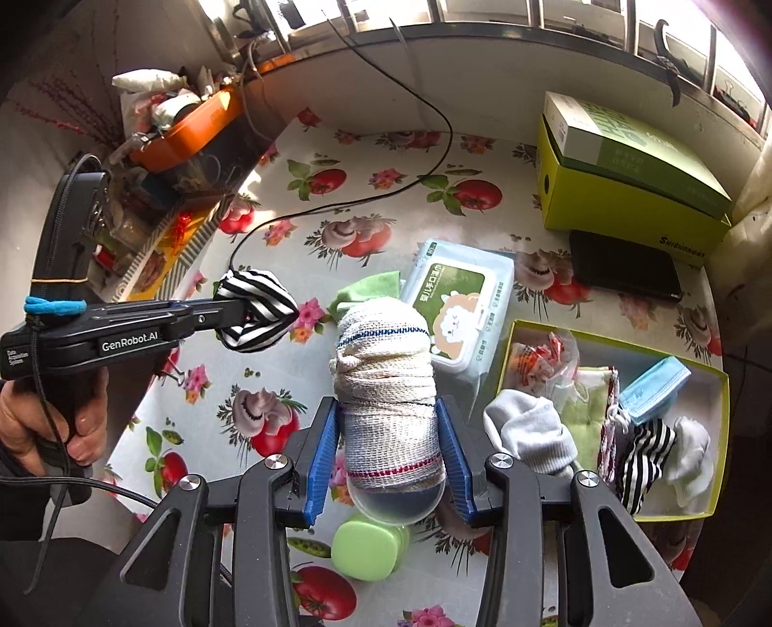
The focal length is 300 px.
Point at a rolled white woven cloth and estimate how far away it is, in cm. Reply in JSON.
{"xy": [386, 376], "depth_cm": 10.6}
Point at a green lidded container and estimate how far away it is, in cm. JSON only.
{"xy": [367, 550], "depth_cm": 16.5}
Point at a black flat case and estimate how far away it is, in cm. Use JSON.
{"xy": [623, 265], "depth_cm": 26.0}
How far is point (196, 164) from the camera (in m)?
0.451
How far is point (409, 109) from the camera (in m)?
0.406
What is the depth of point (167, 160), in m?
0.414
